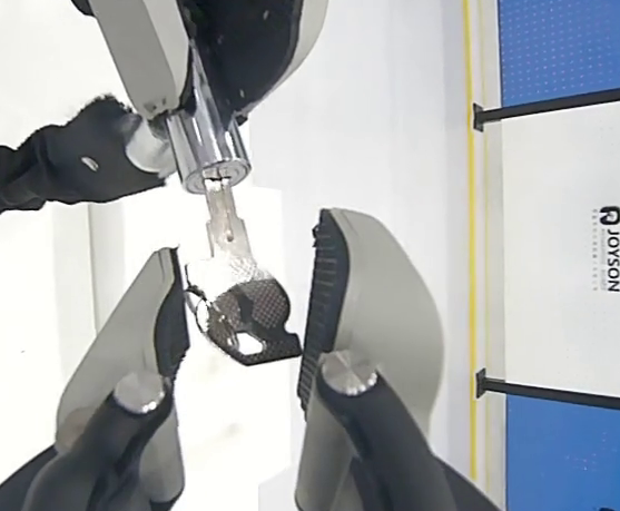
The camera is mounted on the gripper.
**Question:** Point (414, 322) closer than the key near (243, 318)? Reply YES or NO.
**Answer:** YES.

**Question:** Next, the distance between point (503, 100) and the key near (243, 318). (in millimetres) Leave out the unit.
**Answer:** 3465

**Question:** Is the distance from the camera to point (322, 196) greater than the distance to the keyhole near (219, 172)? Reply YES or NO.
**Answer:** YES.

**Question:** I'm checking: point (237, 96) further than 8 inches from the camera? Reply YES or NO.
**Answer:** NO.

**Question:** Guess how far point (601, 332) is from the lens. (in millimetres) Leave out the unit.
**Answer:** 2758

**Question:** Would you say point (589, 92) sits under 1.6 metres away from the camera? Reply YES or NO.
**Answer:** NO.

